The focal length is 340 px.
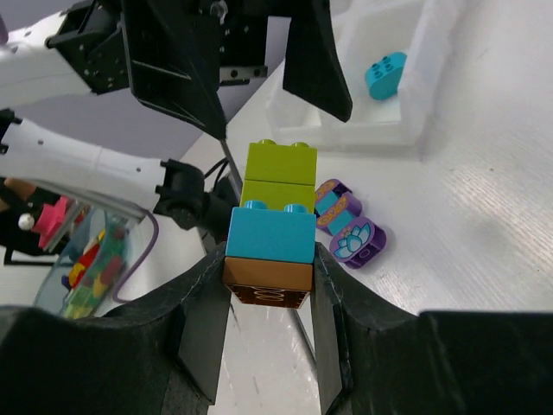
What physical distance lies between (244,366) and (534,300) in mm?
351

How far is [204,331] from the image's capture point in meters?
0.093

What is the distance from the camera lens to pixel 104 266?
81.0 cm

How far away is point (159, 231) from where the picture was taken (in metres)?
0.783

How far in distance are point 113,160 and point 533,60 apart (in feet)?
1.715

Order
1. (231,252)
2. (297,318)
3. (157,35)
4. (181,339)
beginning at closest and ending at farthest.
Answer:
1. (181,339)
2. (231,252)
3. (157,35)
4. (297,318)

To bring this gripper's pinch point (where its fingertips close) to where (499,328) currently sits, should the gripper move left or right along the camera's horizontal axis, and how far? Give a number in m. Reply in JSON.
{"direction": "right", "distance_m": 0.027}

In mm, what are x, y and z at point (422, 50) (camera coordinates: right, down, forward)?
(158, -176, 381)

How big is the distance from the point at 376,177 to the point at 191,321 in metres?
0.393

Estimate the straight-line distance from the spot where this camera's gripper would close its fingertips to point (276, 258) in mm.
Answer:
26

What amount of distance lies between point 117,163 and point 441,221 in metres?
0.419

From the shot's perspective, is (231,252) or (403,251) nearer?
(231,252)

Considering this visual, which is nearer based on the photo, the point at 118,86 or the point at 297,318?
the point at 118,86

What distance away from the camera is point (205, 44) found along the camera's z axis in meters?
0.220

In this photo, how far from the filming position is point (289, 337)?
429mm

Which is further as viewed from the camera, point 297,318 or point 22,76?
point 297,318

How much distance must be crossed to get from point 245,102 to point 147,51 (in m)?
0.606

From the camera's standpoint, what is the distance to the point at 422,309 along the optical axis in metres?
0.341

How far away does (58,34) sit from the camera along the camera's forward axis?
0.291 m

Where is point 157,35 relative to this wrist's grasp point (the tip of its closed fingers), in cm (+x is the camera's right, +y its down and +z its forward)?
(-6.8, -11.7, 4.7)

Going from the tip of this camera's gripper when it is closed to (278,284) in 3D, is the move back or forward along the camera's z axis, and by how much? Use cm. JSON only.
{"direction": "back", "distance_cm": 2.8}

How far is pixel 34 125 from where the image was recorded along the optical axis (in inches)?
16.93

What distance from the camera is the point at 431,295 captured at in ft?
1.115

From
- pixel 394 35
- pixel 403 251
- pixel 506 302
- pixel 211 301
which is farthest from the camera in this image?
pixel 394 35

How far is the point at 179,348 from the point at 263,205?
76mm

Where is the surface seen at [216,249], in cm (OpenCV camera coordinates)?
(-2.6, 1.7, 13.1)

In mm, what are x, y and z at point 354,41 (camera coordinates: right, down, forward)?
(100, -228, 468)
